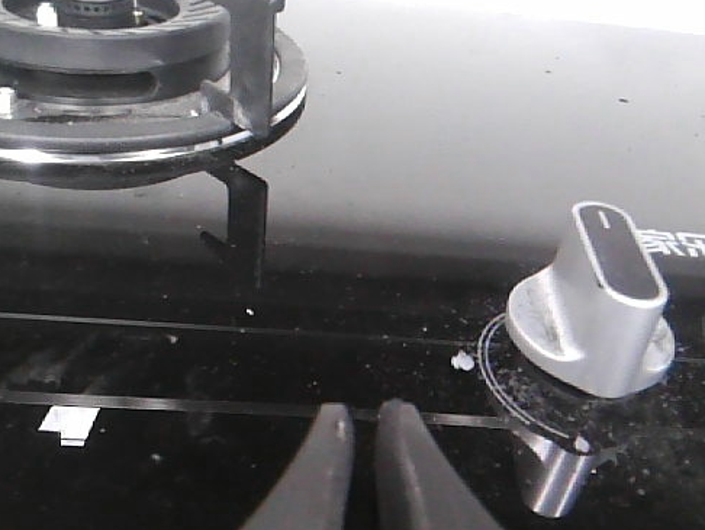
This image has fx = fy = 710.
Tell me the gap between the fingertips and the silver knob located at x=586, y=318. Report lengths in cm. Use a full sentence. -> Distance from the claw tips to the silver knob located at x=586, y=318 is estimated at 7.7 cm.
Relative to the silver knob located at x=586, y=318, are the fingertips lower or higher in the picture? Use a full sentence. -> In the picture, the fingertips appear lower than the silver knob located at x=586, y=318.
